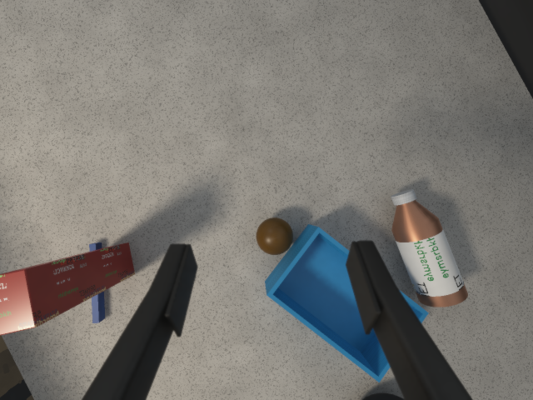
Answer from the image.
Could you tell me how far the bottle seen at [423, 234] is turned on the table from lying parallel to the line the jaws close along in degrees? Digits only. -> 70
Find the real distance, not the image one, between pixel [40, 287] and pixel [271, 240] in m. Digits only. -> 0.23
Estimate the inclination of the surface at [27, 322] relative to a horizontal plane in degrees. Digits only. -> 0
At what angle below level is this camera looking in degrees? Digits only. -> 87
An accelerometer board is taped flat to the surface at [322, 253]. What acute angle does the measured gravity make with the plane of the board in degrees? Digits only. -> 90
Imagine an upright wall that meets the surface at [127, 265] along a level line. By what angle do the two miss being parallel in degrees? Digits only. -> 0
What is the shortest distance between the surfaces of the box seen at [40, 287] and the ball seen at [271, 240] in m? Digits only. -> 0.18
